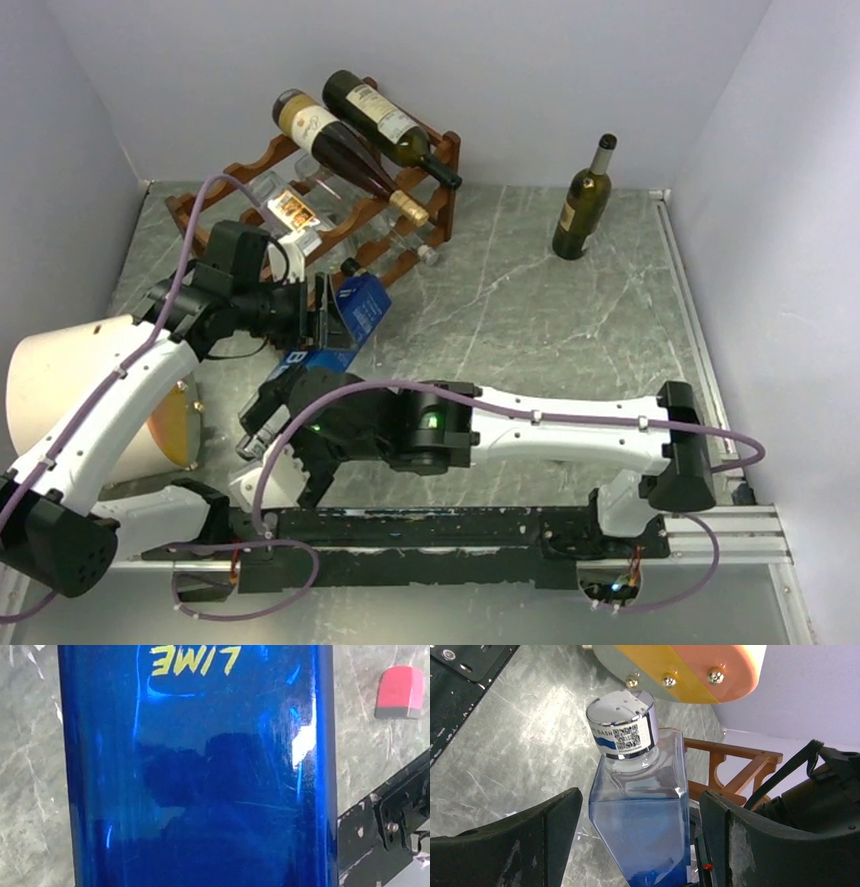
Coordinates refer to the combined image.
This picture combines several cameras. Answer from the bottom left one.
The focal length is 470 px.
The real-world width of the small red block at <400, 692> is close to 4.6 cm.
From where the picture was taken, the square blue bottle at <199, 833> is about 10.9 cm away.
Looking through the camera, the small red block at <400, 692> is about 47.4 cm away.
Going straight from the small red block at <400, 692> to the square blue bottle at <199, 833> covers 42.7 cm.
